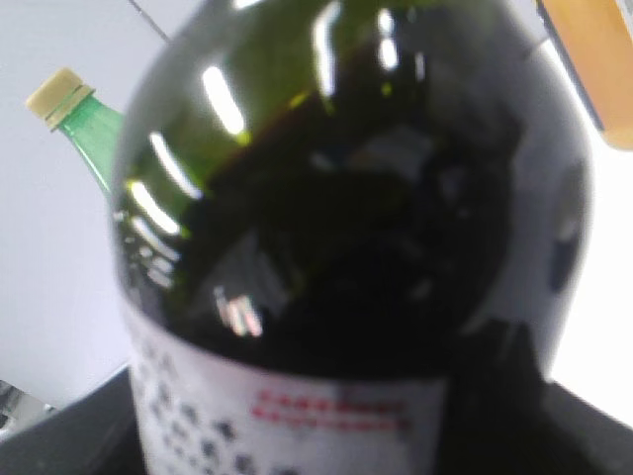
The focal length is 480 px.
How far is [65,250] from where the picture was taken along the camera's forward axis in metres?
0.47

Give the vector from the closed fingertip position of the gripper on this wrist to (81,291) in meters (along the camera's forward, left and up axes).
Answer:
(0.380, 0.245, -0.037)

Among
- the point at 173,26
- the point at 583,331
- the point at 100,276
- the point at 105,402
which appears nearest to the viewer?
the point at 105,402

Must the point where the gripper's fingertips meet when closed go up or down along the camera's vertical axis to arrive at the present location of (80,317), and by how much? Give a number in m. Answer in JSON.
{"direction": "down", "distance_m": 0.065}

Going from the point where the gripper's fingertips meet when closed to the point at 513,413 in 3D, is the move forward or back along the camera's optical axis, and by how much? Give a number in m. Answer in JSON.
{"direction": "back", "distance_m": 0.038}

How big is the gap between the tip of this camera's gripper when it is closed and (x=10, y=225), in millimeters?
445

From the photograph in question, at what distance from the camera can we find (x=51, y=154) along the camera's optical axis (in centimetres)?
43.6

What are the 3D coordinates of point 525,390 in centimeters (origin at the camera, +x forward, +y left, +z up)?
(8.4, -3.6, -2.9)

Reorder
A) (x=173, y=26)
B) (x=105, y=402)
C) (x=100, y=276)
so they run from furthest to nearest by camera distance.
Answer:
1. (x=100, y=276)
2. (x=173, y=26)
3. (x=105, y=402)

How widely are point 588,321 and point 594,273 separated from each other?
0.03m

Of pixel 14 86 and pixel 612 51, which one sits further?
pixel 14 86

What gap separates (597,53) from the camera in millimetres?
243

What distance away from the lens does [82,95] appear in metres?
0.26

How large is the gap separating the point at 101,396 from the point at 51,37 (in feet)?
1.30

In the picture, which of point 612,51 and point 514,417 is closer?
point 514,417

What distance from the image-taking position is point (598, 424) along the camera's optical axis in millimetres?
74

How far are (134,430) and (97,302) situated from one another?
482 mm

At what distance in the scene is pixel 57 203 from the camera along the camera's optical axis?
45.4cm

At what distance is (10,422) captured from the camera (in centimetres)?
56.0

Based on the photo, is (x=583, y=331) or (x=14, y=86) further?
(x=14, y=86)

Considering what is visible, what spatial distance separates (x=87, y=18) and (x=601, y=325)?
1.339ft

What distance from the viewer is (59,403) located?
558 millimetres

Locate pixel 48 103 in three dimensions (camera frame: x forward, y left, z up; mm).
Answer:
(247, 137, 61)

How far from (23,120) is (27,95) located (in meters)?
0.02

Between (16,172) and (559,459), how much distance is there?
0.48 m

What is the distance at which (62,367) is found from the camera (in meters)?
0.53

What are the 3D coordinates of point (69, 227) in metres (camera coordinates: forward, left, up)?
(0.466, 0.238, -0.003)
